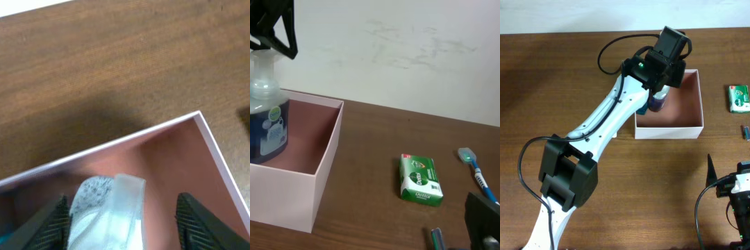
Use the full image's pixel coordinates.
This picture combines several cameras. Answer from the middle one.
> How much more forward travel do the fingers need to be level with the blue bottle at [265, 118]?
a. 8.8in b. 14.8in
a
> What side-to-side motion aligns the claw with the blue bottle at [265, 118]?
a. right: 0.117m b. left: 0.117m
b
